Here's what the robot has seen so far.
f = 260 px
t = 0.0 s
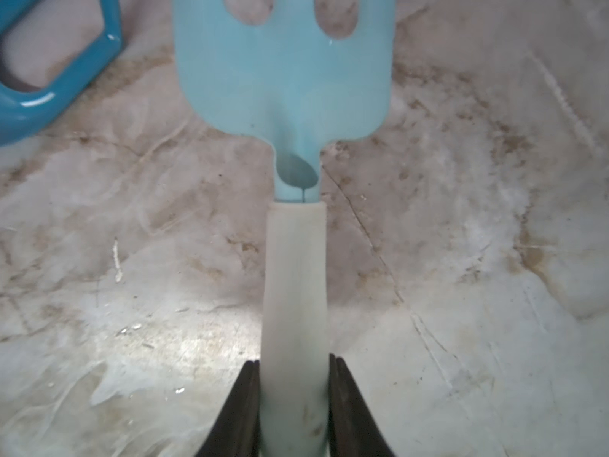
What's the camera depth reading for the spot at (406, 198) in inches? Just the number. 5.3
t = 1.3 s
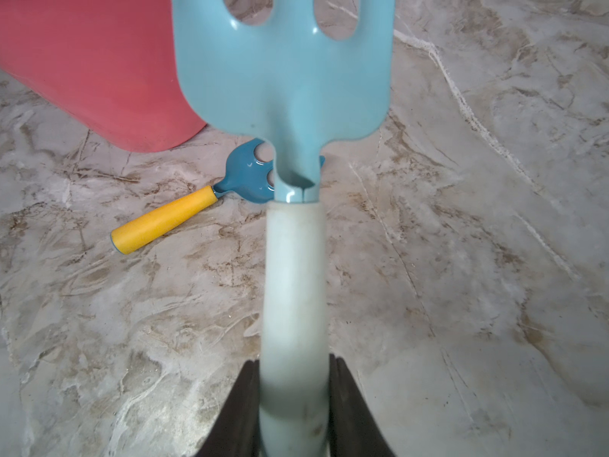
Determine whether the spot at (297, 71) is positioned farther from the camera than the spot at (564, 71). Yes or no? no
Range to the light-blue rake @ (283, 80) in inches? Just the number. 2.8
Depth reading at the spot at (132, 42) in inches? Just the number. 6.7
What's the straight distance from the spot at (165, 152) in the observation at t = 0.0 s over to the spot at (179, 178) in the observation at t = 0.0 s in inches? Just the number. 0.5
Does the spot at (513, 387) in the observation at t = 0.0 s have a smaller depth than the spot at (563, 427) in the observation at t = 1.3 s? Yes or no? yes
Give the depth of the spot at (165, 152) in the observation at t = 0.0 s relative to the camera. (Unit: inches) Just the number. 4.4
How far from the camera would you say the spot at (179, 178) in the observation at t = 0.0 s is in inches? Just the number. 4.5
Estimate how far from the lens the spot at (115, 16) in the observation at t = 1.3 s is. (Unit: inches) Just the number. 6.0
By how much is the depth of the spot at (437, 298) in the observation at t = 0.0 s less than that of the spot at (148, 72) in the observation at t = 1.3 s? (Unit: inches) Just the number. 2.0
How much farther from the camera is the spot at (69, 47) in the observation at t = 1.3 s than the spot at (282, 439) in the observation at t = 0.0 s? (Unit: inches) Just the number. 3.7
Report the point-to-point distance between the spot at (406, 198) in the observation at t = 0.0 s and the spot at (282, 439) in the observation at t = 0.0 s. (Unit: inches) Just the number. 4.4
